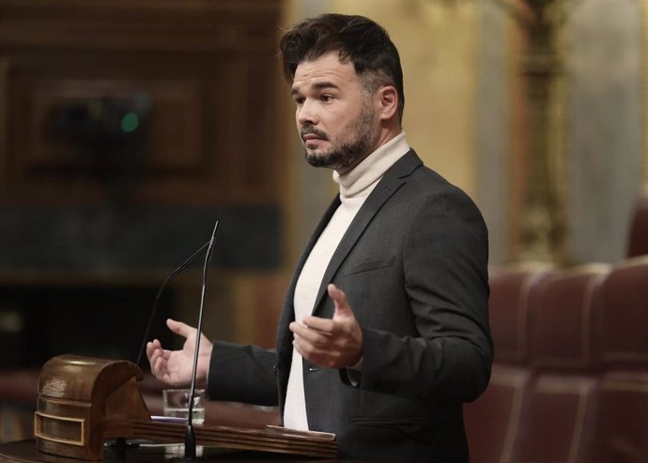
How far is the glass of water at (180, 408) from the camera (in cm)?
416.4
